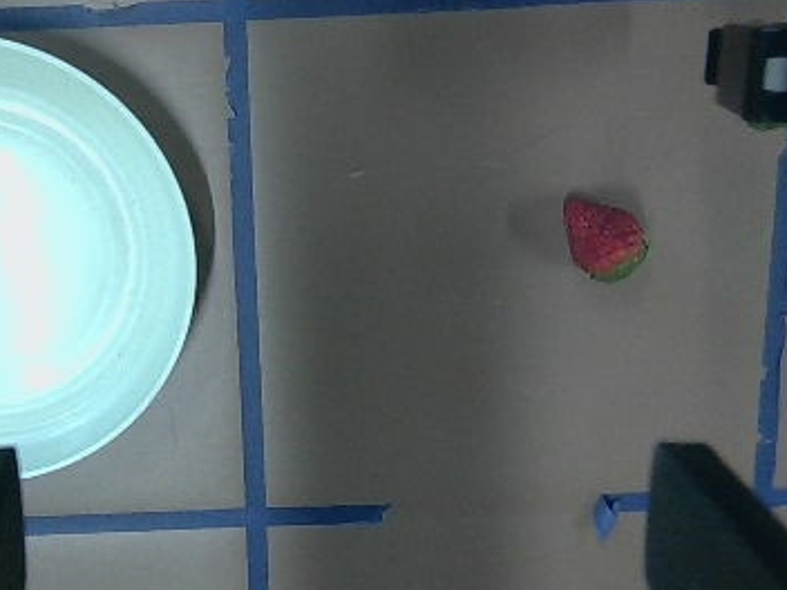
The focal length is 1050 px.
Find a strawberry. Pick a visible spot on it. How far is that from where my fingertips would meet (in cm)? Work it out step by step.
Where the fingertips would meet: pixel (332, 477), depth: about 15.9 cm
Strawberry: pixel (604, 238), depth: about 43.6 cm
Ahead = object depth - fingertip depth = 43.6 - 15.9 = 27.7 cm
Right of the fingertips: about 13.3 cm
Down from the fingertips: about -3.3 cm
Distance = sqrt(ahead^2 + right^2 + down^2) = sqrt(27.7^2 + 13.3^2 + (-3.3)^2) = 30.9 cm
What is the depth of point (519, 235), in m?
0.46
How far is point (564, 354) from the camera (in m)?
0.48
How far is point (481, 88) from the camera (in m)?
0.45
